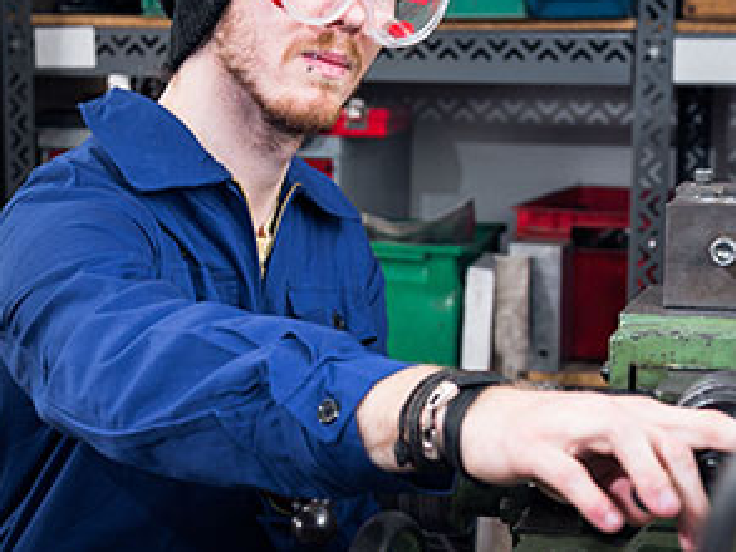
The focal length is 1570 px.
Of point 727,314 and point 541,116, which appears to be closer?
point 727,314

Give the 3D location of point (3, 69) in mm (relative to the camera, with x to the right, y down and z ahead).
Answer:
(-776, -441, 3336)

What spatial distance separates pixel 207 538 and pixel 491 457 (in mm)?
562

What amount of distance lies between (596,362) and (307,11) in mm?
1898

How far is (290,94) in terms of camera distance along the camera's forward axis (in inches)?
57.7

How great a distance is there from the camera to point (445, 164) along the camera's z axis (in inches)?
147

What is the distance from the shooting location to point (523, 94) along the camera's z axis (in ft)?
11.9

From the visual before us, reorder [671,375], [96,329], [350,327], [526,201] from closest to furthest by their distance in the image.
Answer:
1. [96,329]
2. [671,375]
3. [350,327]
4. [526,201]

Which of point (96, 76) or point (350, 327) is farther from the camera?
point (96, 76)

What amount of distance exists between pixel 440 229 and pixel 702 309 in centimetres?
168

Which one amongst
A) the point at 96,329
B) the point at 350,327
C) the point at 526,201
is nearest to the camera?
the point at 96,329

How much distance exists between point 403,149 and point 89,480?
2.39 meters

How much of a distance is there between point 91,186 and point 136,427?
16.3 inches

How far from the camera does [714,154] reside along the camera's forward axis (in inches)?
137

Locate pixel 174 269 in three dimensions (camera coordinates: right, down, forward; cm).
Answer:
(-17, -1, 137)

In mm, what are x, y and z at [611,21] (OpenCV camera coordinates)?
(451, -472, 2980)

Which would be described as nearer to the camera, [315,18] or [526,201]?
[315,18]

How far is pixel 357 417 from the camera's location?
3.14 feet

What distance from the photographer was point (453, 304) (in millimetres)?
3109

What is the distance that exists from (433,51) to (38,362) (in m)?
2.04

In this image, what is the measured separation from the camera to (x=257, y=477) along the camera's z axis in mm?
993

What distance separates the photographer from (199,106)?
152 centimetres

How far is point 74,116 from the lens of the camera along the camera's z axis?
3.52m
